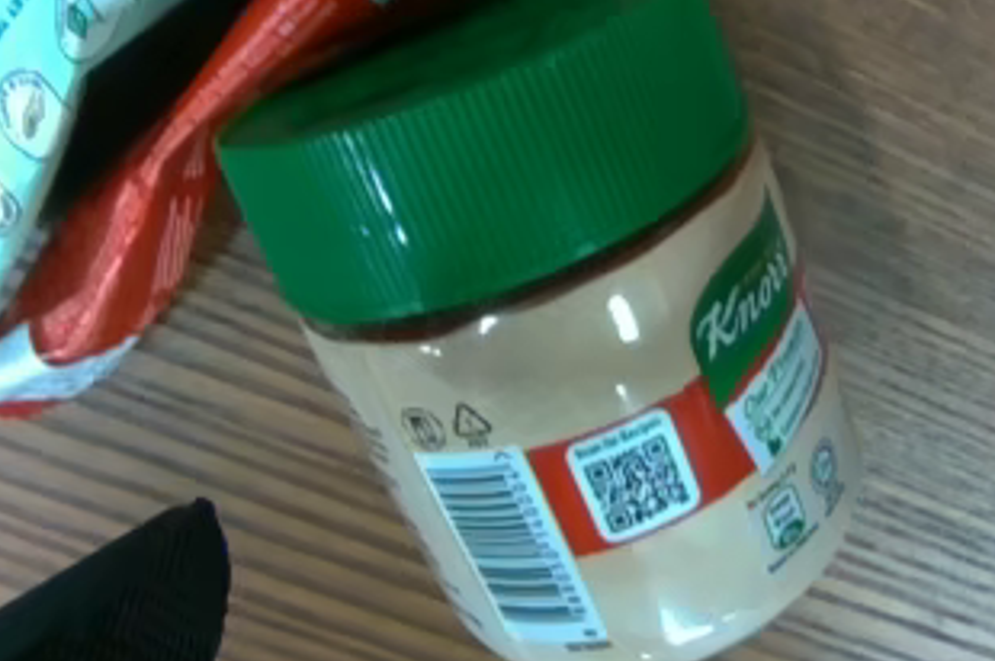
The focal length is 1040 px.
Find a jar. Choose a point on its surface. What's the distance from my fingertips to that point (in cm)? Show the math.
Where the fingertips would meet: at (644, 563), depth ≈ 9.5 cm
Jar: at (505, 187), depth ≈ 11.2 cm
Ahead = object depth - fingertip depth = 11.2 - 9.5 = 1.7 cm
Right of the fingertips ≈ -1.5 cm
Down from the fingertips ≈ -3.4 cm
Total distance = √(ahead² + right² + down²) = √(1.7² + (-1.5)² + (-3.4)²) = 4.1 cm
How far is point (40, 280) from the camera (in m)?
0.162
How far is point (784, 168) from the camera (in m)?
0.176
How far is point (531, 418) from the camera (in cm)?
11.7
